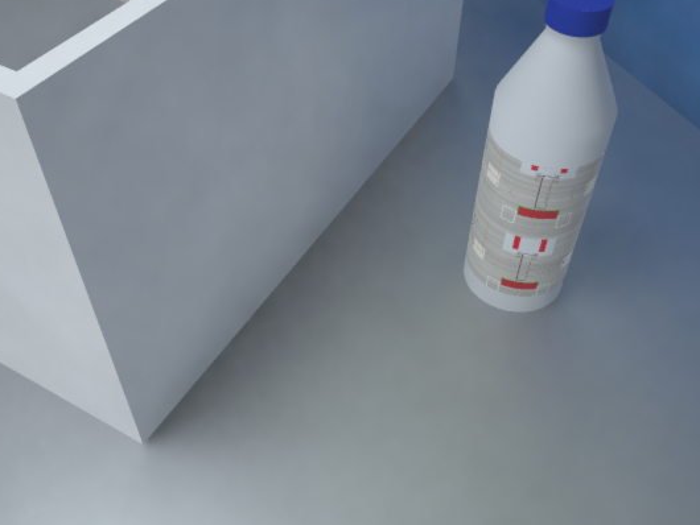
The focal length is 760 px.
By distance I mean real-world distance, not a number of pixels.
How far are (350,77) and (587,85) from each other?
0.153 m

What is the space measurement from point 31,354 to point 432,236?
0.258m

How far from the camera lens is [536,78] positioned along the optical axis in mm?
364

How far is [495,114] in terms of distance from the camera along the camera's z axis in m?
0.390

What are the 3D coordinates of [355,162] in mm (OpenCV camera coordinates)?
(4, -69, 519)

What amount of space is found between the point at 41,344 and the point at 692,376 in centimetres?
35.9

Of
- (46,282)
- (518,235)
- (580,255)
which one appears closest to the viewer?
(46,282)

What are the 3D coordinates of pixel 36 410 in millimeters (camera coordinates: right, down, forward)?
(-171, 81, 418)

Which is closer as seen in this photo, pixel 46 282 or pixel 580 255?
pixel 46 282

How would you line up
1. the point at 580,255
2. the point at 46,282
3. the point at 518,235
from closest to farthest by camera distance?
1. the point at 46,282
2. the point at 518,235
3. the point at 580,255

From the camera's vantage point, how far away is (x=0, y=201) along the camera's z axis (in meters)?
0.298

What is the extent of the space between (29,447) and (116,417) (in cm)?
5.0

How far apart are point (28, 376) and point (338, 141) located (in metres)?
0.229

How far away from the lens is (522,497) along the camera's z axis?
38.6 cm

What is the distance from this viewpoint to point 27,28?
0.590 metres

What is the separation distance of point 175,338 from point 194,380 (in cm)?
4.7

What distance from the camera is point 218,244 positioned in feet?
1.293

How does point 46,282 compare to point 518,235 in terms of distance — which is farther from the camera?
point 518,235

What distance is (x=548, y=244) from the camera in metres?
0.424

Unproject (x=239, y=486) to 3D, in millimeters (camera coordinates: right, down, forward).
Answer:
(-56, 114, 389)

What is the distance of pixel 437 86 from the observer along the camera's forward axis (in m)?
0.613

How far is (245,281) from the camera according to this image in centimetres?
43.8
